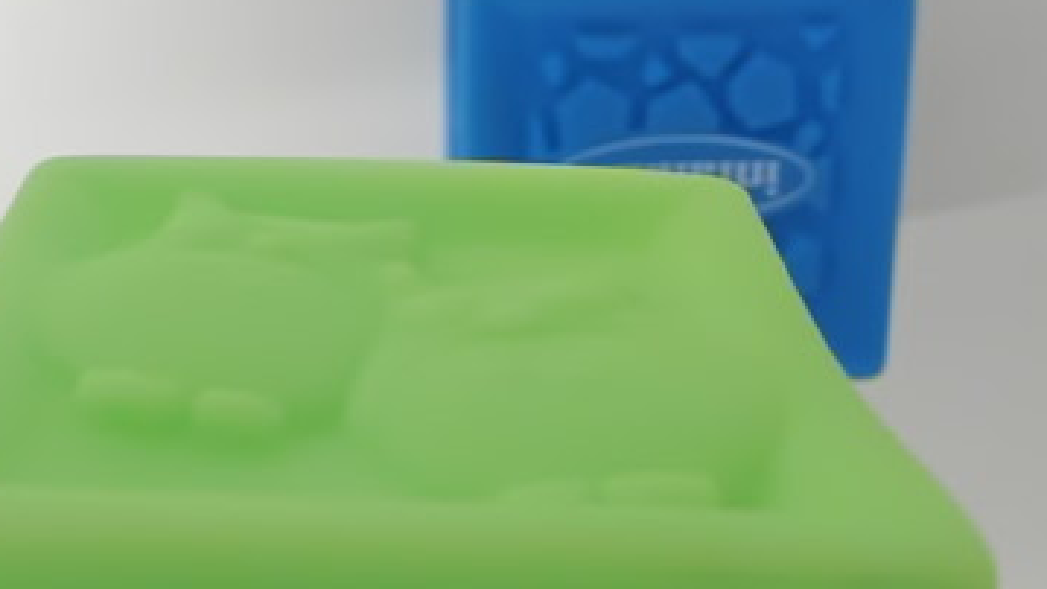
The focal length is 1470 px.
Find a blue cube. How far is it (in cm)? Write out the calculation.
Location: (686, 45)
Edges: (451, 116), (902, 150)
Size in the image = sqrt((902 - 451)**2 + (150 - 116)**2) = 452 px
Actual size ~ 5.4 cm
Distance = focal length * actual size / size in the image = 1470 * 5.4 / 452 = 17.6 cm
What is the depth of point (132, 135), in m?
0.228
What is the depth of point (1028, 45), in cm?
22.4
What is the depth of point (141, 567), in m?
0.070
